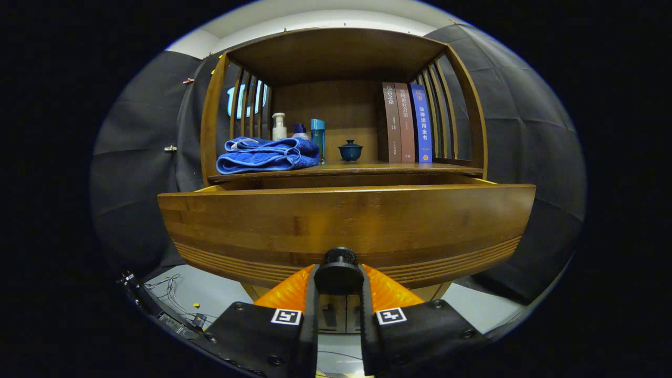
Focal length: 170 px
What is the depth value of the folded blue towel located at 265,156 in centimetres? Roughly 25.2 cm from the viewpoint.
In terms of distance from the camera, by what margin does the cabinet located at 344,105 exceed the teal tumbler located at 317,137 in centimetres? The cabinet located at 344,105 sits 8.7 cm further back.
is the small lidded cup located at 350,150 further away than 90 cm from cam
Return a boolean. false
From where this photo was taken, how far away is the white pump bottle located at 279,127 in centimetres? Around 42.8 cm.
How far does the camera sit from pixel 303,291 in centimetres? 9.3 cm, roughly.
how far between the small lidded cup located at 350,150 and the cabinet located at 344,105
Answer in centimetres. It's about 22.3 cm.
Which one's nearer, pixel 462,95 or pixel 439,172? Pixel 439,172.
